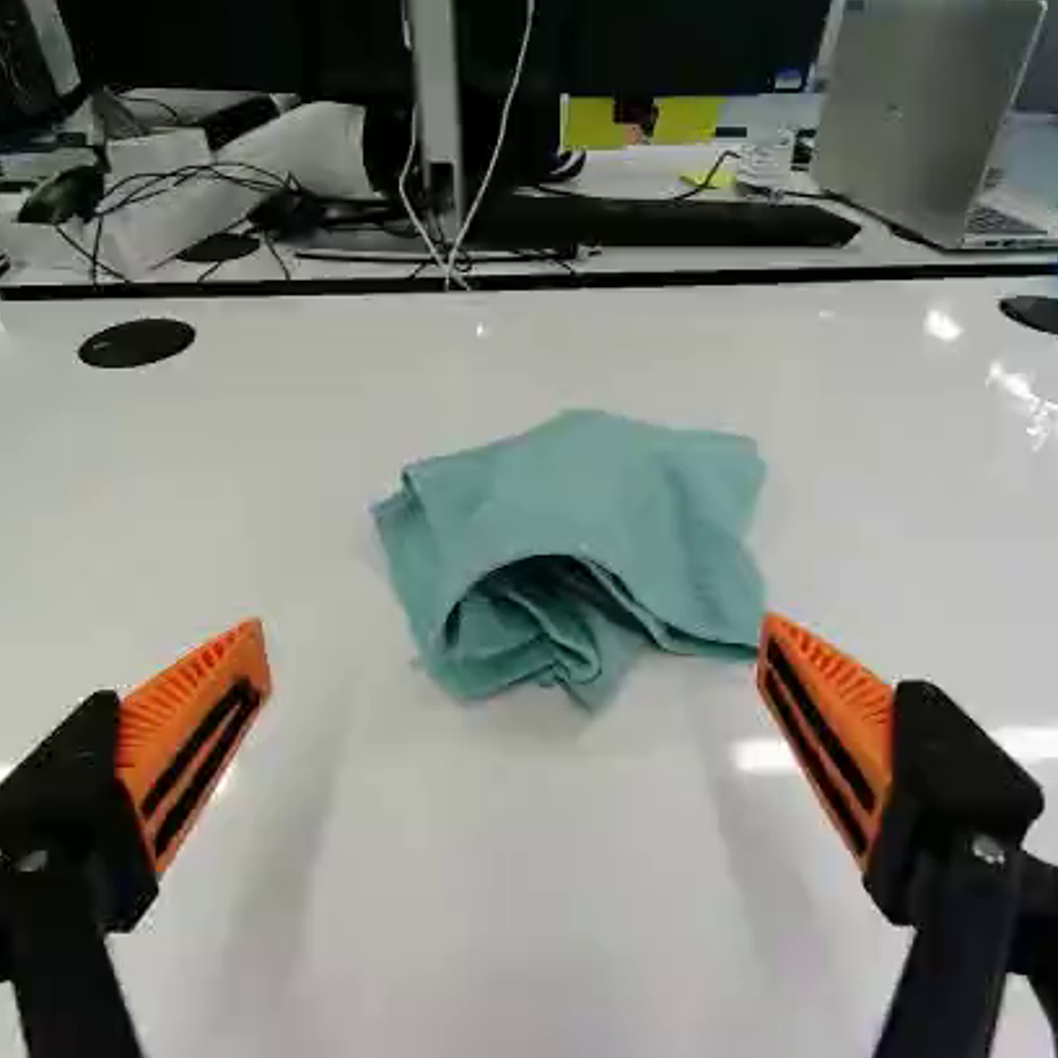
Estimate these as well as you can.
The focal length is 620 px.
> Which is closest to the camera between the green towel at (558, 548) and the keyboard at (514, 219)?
green towel
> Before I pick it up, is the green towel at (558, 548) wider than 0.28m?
nope
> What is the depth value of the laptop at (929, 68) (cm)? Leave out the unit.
65.4
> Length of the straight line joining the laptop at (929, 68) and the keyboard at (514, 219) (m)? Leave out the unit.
0.477
